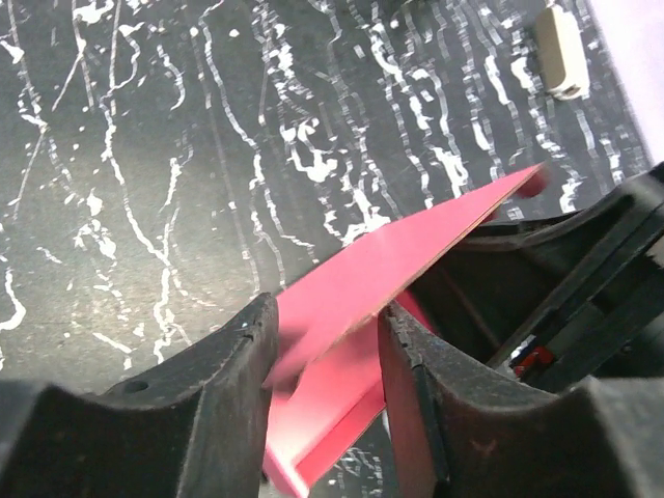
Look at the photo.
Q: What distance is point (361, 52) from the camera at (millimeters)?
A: 346 millimetres.
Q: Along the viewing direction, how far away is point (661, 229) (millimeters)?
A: 130 millimetres.
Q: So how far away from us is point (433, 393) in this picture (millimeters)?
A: 74 millimetres.
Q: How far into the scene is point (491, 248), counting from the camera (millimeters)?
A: 180 millimetres.
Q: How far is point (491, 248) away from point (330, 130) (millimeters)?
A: 164 millimetres.
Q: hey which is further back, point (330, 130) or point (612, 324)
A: Point (330, 130).
